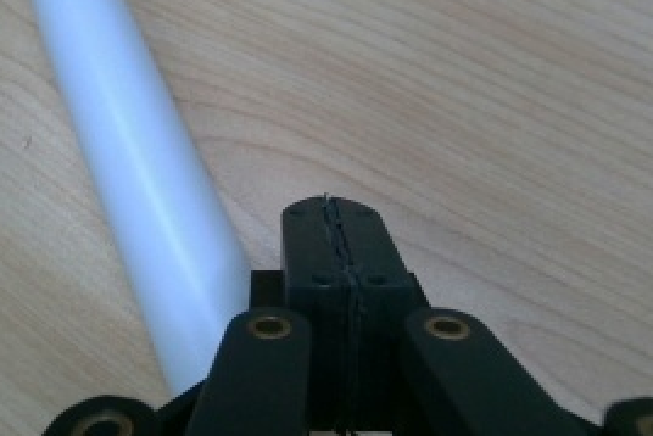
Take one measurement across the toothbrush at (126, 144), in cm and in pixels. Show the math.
Physical size ≈ 2.5 cm
Endpoints: (87, 159), (180, 124)
Apparent size = √((180 - 87)² + (159 - 124)²) = 99 px
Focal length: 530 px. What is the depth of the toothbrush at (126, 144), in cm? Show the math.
Depth = focal length · physical size / apparent size = 530 · 2.5 / 99 = 13.4 cm
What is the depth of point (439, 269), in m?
0.12
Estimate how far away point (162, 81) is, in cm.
14.1
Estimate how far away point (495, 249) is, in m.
0.12
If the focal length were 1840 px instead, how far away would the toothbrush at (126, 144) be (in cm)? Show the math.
Depth = focal length · physical size / apparent size = 1840 · 2.5 / 99 = 46.5 cm
